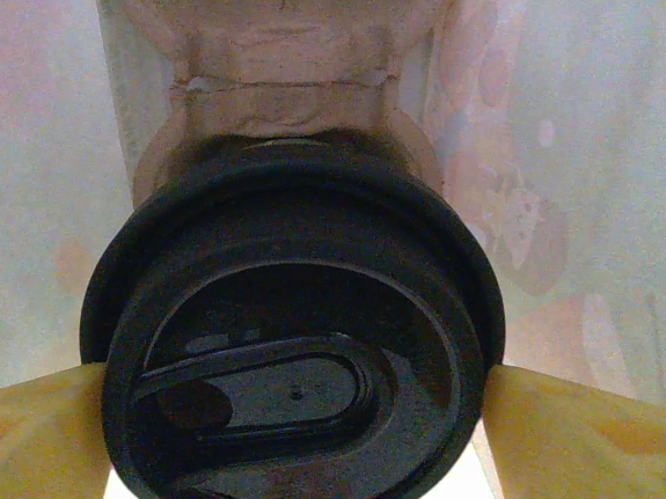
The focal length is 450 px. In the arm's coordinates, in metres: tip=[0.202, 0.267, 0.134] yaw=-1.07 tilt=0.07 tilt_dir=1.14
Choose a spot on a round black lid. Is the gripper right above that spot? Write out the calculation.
Round black lid: pixel (299, 325)
Spot straight below the gripper: (305, 387)
Gap right in the picture ≈ -0.002 m
Gap up in the picture ≈ 0.018 m
Picture right, in the arm's axes = (cos(yaw), sin(yaw)) = (cos(-1.07), sin(-1.07)) = (0.480, -0.877)
Picture up, in the arm's axes = (-sin(yaw), cos(yaw)) = (0.877, 0.480)
Move = gap right · picture right + gap up · picture up = -0.002 · (0.480, -0.877) + 0.018 · (0.877, 0.480) = (0.015, 0.010) m
Goal = tip + move = (0.202, 0.267) + (0.015, 0.010) = (0.217, 0.277) m
Distance to move = √(0.015² + 0.010²) = 0.018 m
Lined up (within 0.02 m)? 0.018 < 0.02, so yes
